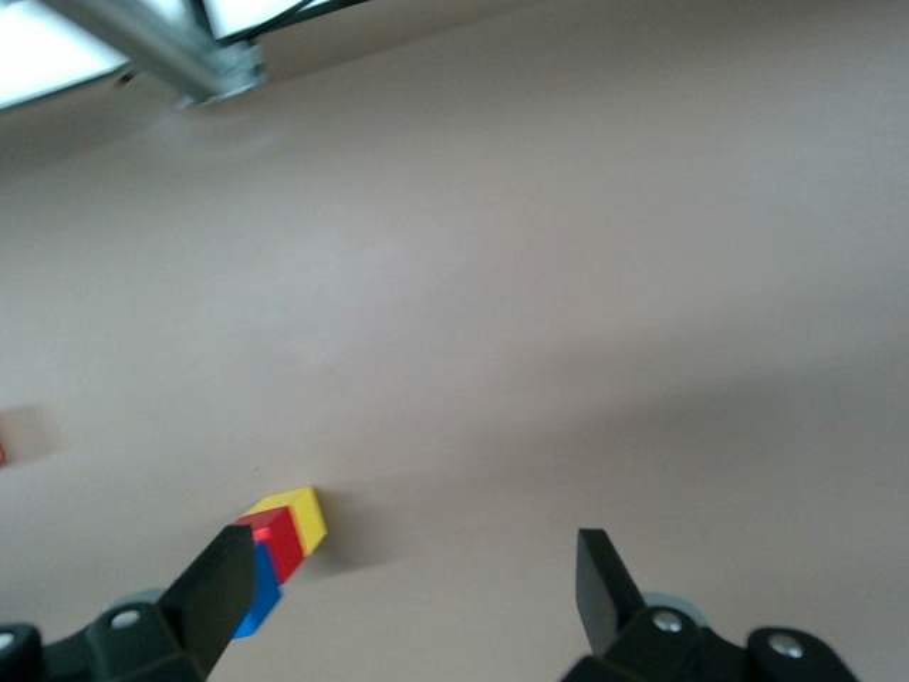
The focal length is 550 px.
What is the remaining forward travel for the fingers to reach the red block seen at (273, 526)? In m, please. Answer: 0.262 m
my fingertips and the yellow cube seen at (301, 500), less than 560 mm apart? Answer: yes
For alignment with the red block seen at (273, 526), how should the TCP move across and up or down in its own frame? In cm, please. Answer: left 13.4 cm / down 11.7 cm
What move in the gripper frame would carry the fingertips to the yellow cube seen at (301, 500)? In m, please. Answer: left 0.127 m / down 0.120 m / forward 0.321 m
